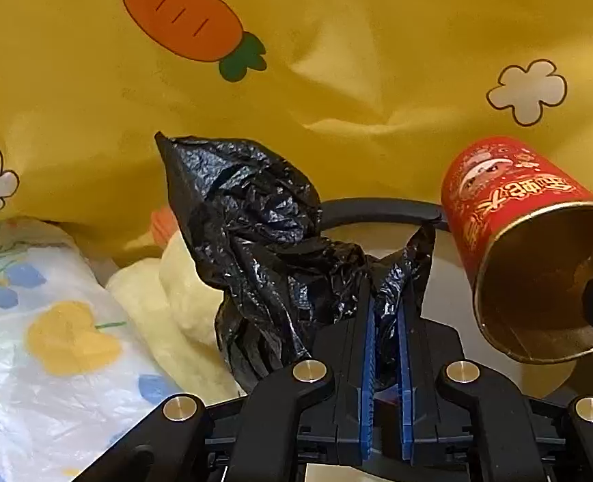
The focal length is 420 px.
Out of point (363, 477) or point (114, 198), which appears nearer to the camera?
point (363, 477)

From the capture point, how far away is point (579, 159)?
0.901ft

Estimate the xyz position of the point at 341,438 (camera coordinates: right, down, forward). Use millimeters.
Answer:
(6, 35, 67)

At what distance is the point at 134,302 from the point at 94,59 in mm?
228

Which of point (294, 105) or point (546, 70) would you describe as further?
point (294, 105)

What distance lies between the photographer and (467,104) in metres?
0.301

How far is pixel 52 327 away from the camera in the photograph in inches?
11.11

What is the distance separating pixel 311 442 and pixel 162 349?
29.8 centimetres

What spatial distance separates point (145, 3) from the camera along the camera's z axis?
0.348 m

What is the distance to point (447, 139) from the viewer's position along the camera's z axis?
317 millimetres

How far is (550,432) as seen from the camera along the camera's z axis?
6.1 cm

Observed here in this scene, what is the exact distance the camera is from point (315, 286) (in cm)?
13.5

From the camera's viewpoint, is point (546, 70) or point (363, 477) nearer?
point (363, 477)

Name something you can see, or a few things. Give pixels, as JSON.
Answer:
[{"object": "black bag", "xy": [268, 247]}]

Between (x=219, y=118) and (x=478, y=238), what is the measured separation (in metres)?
0.395

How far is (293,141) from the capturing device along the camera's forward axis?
406 mm

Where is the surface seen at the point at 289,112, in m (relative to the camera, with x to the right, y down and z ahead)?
(-0.009, -0.123, 0.392)

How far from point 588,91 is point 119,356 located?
16.30 inches
